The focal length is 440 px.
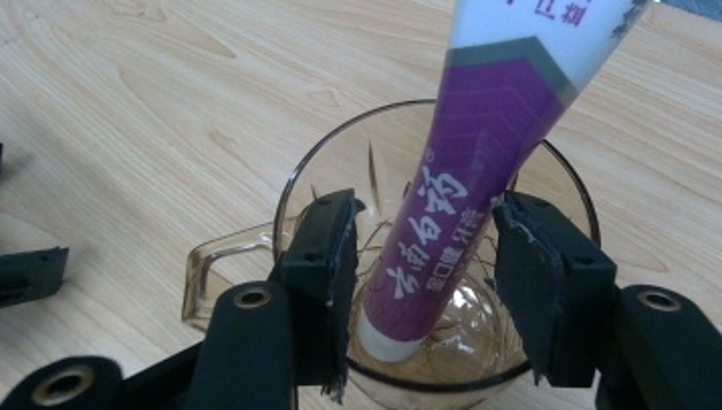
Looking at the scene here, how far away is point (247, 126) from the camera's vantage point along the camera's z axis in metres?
0.26

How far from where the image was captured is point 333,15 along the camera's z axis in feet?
1.00

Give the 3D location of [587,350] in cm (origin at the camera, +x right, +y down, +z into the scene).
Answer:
(3.9, 2.5, 7.2)

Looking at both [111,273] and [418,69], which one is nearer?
[111,273]

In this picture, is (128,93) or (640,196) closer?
(640,196)

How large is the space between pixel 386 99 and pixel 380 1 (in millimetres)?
95

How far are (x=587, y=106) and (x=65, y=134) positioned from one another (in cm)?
30.9

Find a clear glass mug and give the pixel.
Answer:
[305, 182]

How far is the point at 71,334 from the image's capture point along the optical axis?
0.20 meters

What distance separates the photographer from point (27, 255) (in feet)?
0.65

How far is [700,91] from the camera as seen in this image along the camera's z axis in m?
0.24

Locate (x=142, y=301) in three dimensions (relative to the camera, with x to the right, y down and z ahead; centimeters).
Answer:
(-10.3, 4.6, 21.1)

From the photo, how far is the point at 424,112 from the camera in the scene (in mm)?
126

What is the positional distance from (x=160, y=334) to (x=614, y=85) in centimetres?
27.6

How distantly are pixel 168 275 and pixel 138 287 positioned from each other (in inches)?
0.58

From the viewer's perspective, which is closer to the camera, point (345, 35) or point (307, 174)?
point (307, 174)

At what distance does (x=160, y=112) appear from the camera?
0.897 ft

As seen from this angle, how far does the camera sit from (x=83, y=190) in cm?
24.8
